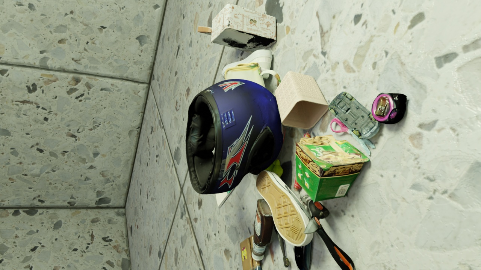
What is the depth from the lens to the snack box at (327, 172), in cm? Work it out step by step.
Edges: (295, 159), (369, 159)
Actual size across the line of sight ~ 15.5 cm
Size in pixels = 369 - 295 = 74 px
Focal length ~ 340 px
Distance = focal length * actual size / size in pixels = 340 * 15.5 / 74 = 71.2 cm
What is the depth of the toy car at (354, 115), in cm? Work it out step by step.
Edges: (334, 97), (376, 134)
Actual size across the line of sight ~ 11.2 cm
Size in pixels = sqrt((376 - 334)**2 + (134 - 97)**2) = 56 px
Distance = focal length * actual size / size in pixels = 340 * 11.2 / 56 = 68.0 cm
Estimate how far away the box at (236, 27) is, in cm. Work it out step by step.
Edges: (199, 26), (271, 45)
Actual size across the line of sight ~ 24.2 cm
Size in pixels = sqrt((271 - 199)**2 + (45 - 26)**2) = 74 px
Distance = focal length * actual size / size in pixels = 340 * 24.2 / 74 = 111.2 cm
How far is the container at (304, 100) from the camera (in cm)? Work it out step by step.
Edges: (301, 73), (301, 128)
Actual size across the line of sight ~ 13.5 cm
Size in pixels = 128 - 73 = 55 px
Distance = focal length * actual size / size in pixels = 340 * 13.5 / 55 = 83.5 cm
